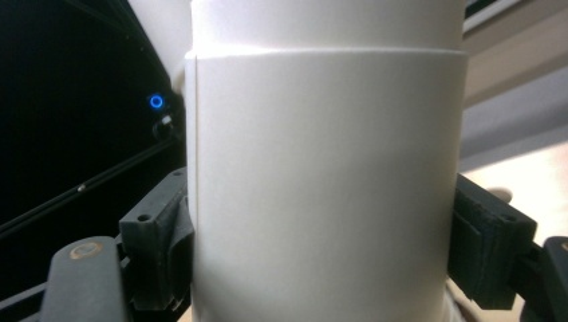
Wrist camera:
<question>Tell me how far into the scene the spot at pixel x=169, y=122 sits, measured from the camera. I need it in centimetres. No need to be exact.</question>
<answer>about 160 cm</answer>
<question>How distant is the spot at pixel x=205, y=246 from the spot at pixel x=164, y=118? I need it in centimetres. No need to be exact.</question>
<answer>about 167 cm</answer>
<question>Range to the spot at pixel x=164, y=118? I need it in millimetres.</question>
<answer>about 1591 mm</answer>
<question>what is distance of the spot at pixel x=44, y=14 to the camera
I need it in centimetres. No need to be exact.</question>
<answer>about 131 cm</answer>
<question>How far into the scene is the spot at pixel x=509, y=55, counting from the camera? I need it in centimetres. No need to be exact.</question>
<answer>about 127 cm</answer>
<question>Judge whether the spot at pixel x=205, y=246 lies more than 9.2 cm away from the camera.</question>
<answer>no</answer>
